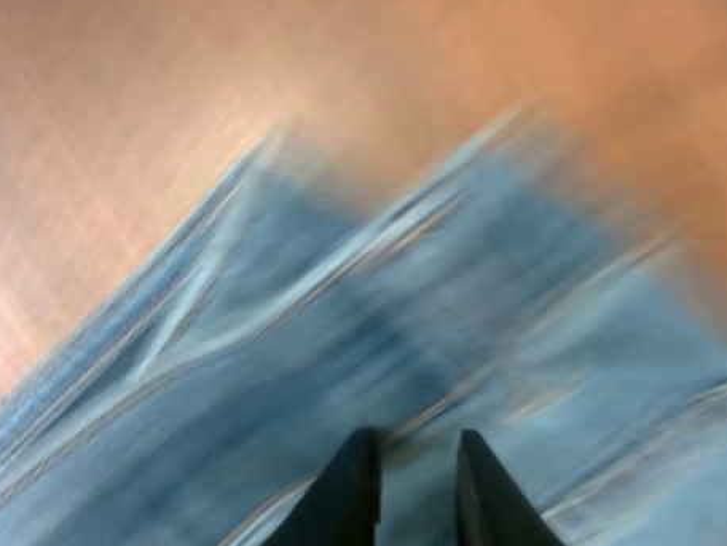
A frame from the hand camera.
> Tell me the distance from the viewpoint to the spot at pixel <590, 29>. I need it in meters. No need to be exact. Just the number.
0.16
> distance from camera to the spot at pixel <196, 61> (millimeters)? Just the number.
138
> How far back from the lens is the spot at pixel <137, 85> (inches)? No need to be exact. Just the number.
5
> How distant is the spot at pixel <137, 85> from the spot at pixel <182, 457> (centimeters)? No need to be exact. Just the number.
9
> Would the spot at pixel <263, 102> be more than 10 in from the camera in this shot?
no
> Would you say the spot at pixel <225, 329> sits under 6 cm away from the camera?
no
